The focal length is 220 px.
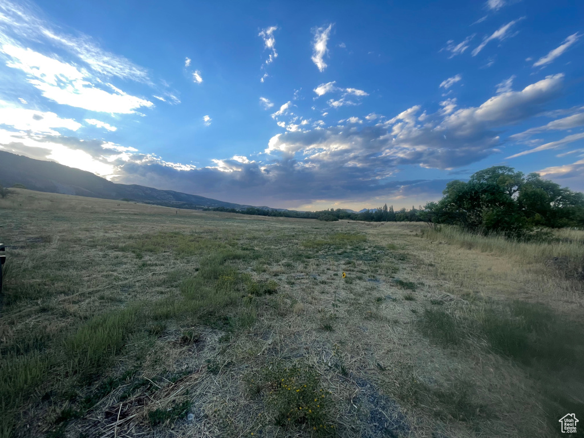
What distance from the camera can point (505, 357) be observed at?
11.9 ft

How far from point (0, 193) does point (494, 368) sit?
176 feet

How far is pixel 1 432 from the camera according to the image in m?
2.19

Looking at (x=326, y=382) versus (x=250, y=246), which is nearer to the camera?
(x=326, y=382)

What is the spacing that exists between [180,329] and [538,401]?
18.3 ft

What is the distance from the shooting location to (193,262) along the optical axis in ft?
33.6

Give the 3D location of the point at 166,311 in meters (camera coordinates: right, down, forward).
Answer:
(-2.79, 2.04, 4.92)

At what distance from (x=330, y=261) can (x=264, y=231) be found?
17.5m

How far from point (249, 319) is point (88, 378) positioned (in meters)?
2.56

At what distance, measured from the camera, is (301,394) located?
277 cm

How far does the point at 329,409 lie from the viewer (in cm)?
272

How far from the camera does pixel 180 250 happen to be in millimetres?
12445

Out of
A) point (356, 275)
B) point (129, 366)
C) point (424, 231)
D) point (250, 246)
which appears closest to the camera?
point (129, 366)

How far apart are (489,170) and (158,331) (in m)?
21.6

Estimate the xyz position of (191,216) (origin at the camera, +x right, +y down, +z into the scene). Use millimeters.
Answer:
(-23432, -597, 51656)

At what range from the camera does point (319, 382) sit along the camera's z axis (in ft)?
10.2

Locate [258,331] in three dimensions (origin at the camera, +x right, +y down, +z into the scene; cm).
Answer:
(-69, 228, 451)

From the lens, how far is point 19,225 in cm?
1567

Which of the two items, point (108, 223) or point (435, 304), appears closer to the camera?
point (435, 304)

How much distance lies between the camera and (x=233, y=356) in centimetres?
367

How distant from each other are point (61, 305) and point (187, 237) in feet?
43.2

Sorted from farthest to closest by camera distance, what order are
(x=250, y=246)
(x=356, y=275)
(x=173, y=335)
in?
(x=250, y=246)
(x=356, y=275)
(x=173, y=335)

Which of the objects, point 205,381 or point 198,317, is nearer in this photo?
point 205,381
